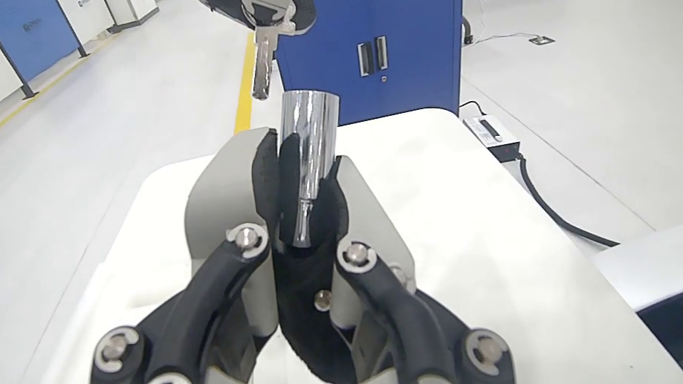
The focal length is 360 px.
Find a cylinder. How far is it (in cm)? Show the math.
Location: (311, 114)
Edge pixels: (300, 247), (311, 90)
Apparent span = sqrt((311 - 300)^2 + (247 - 90)^2) = 157 px
Real span: about 5.0 cm
Distance from the camera = focal length * real span / apparent span = 360 * 5.0 / 157 = 11.5 cm
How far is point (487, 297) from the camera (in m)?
0.355
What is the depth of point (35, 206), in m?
1.884
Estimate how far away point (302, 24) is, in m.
0.167
